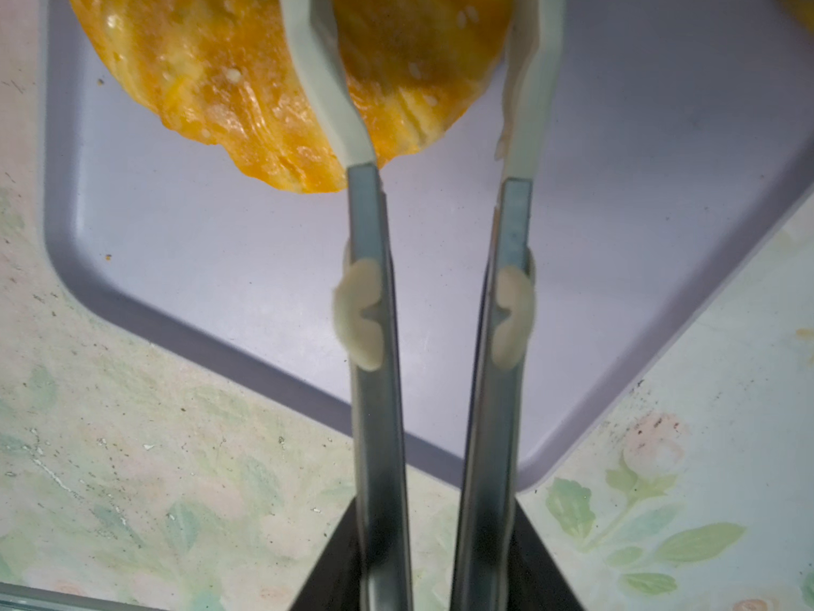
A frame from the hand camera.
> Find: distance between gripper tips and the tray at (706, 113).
That's about 6.3 in.
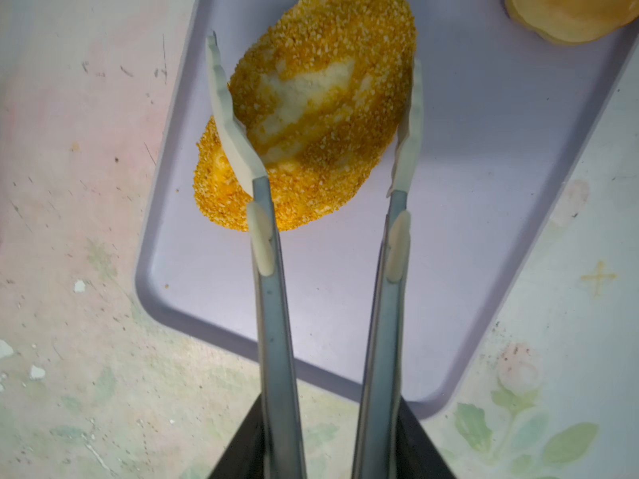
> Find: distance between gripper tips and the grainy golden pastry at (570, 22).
That's about 9.2 in.
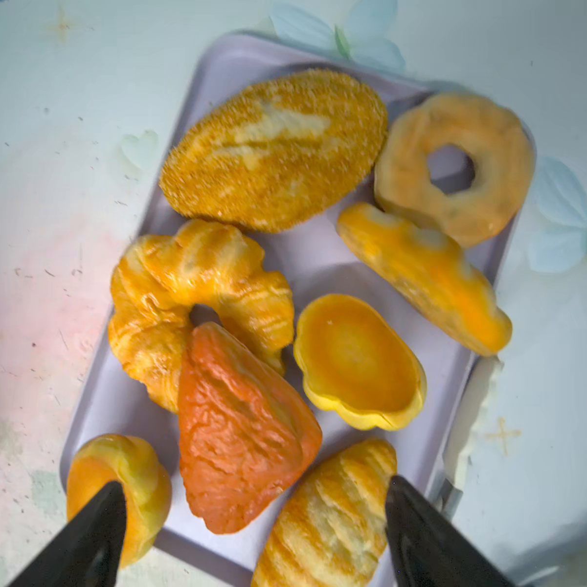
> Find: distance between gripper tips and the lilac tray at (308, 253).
That's about 7.9 in.
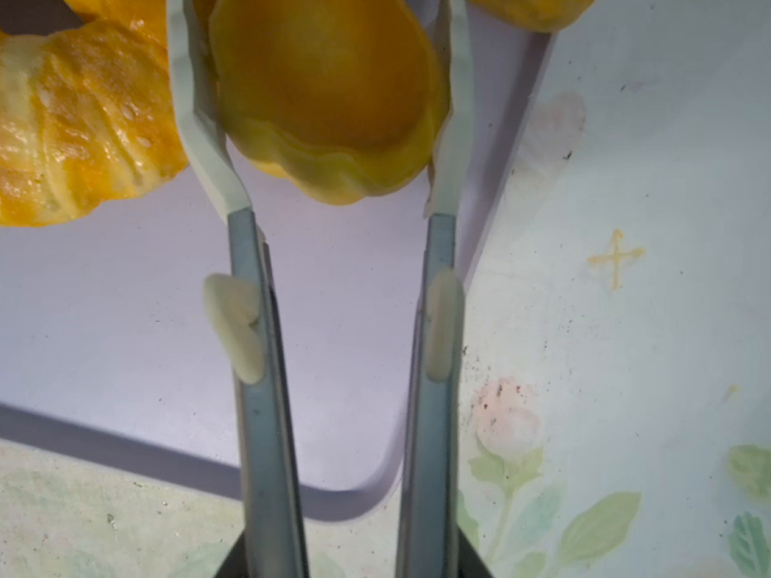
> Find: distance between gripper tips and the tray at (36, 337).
That's about 7.1 in.
